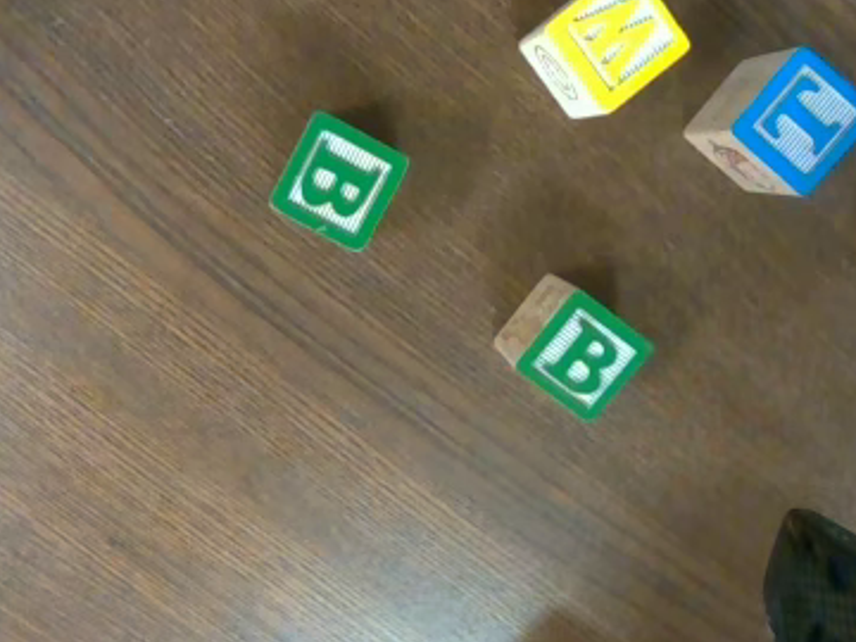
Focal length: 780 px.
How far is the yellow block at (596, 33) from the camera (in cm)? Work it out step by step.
True size ≈ 3.0 cm
Opposite edges: (572, 1), (638, 89)
Apparent size = √((638 - 572)² + (89 - 1)²) = 110 px
Depth = focal length × true size / apparent size = 780 × 3.0 / 110 = 21.3 cm
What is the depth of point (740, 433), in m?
0.263
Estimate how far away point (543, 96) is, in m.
0.242
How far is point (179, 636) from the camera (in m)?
0.275
